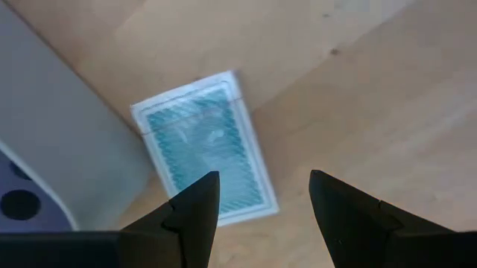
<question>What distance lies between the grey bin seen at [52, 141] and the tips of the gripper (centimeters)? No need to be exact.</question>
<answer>10 centimeters.</answer>
